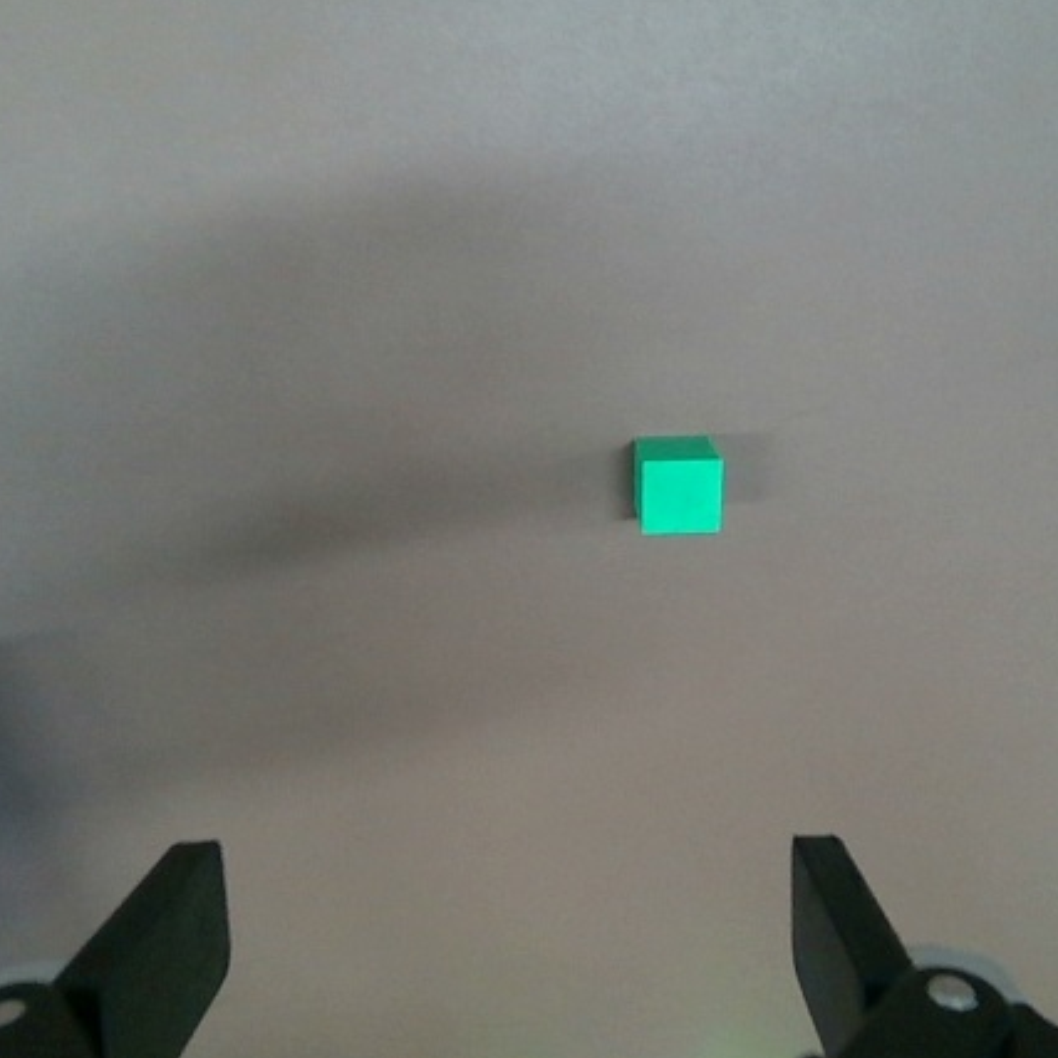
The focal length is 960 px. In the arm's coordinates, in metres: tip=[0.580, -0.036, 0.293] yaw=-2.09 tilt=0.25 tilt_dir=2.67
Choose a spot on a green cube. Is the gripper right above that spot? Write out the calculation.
Green cube: pixel (680, 469)
Going straight down, the gripper lands at: (533, 401)
Gap right in the picture ≈ 0.064 m
Gap up in the picture ≈ -0.023 m
Picture right, in the arm's axes = (cos(yaw), sin(yaw)) = (cos(-2.09), sin(-2.09)) = (-0.496, -0.868)
Picture up, in the arm's axes = (-sin(yaw), cos(yaw)) = (0.868, -0.496)
Move = gap right × picture right + gap up × picture up = 0.064 × (-0.496, -0.868) + (-0.023) × (0.868, -0.496) = (-0.052, -0.044) m
Target = tip + move = (0.580, -0.036) + (-0.052, -0.044) = (0.528, -0.080) m
Distance to move = √((-0.052)² + (-0.044)²) = 0.068 m
Lined up (within 0.02 m)? 0.068 ≥ 0.02, so no
